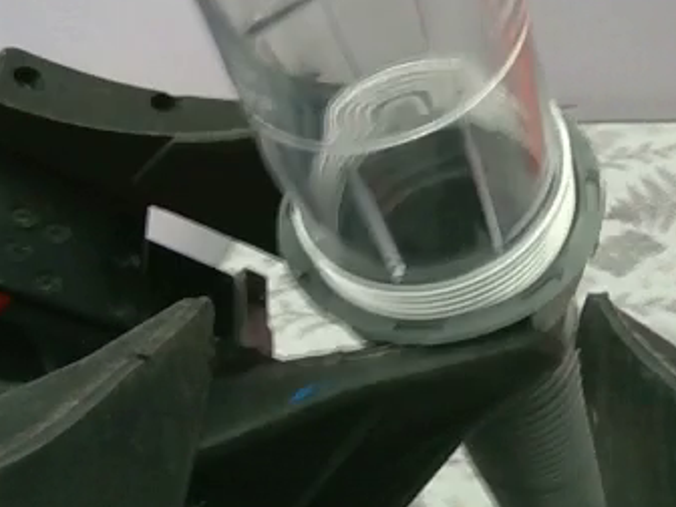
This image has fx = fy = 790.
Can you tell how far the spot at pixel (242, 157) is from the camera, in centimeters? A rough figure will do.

Approximately 20 cm.

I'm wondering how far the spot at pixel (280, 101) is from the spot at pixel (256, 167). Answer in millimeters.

roughly 76 mm

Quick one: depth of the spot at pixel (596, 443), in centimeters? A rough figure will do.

14 cm from the camera.

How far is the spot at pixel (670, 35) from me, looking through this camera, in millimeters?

776 mm or so.

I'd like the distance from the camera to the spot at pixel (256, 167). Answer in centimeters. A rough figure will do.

Close to 20 cm.

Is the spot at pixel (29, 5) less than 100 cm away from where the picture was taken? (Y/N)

Y.

